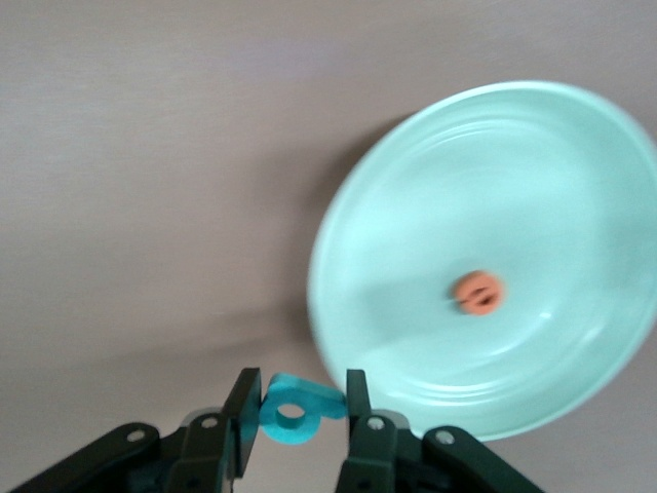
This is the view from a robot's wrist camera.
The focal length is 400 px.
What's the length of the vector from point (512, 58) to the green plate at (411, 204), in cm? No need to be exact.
roughly 9 cm
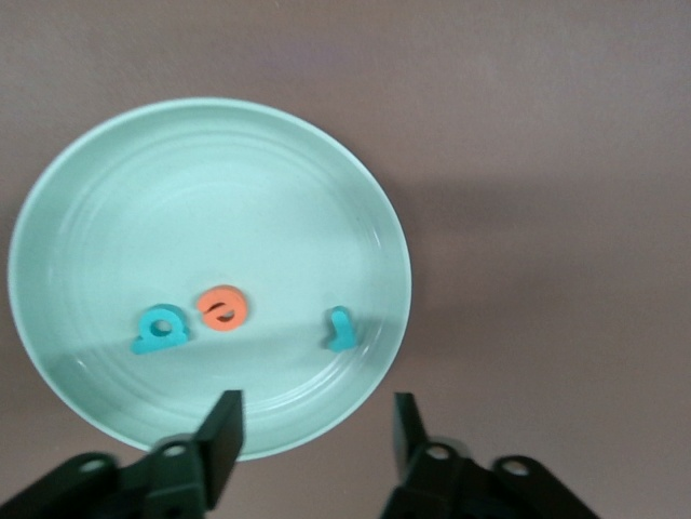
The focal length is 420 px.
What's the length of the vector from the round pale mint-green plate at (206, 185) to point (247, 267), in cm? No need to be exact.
roughly 5 cm
